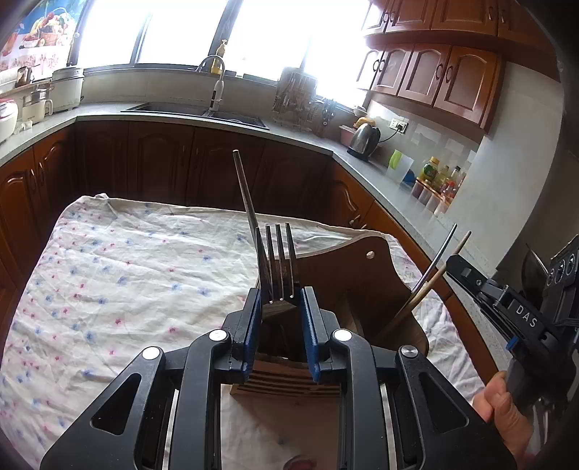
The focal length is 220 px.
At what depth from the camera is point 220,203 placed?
1.204 metres

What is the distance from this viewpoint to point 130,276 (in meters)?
0.258

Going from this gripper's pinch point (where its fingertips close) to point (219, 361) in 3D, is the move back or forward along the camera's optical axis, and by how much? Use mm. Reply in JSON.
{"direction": "back", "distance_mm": 61}

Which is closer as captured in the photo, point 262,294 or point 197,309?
point 262,294

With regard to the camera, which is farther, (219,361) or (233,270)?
(233,270)

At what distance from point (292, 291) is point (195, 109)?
4.785ft

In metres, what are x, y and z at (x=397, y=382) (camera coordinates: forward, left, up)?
(0.061, -0.044, -0.054)

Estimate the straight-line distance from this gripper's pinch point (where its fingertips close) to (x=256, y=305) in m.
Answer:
0.027

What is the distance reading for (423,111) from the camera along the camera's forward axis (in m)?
0.932

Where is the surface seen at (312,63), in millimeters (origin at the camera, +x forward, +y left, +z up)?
(1374, -275, 1397)

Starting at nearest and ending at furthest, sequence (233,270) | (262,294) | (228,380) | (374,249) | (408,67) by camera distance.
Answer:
(228,380)
(262,294)
(374,249)
(233,270)
(408,67)

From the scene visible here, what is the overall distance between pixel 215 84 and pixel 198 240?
1.272m

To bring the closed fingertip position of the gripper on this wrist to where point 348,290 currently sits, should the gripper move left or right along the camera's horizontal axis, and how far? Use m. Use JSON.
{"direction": "right", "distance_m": 0.056}

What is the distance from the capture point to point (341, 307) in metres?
0.170

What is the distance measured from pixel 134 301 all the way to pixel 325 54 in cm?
199.5

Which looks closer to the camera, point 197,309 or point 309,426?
point 309,426

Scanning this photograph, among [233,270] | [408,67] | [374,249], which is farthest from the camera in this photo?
[408,67]

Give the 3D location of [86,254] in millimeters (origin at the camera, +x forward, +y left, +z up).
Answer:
(248, 294, -27)

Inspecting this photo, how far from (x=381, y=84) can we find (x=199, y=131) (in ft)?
3.840

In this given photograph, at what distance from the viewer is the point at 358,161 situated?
1144mm

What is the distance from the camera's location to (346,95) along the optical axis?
5.117 feet

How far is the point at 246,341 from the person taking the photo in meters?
0.079

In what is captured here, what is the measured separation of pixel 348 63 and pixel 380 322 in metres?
2.012

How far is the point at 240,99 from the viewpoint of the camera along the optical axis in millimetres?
1310

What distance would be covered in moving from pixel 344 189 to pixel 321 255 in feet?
3.001

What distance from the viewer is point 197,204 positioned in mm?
1180

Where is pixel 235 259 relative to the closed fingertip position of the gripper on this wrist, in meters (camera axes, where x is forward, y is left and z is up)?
(0.218, 0.068, 0.000)
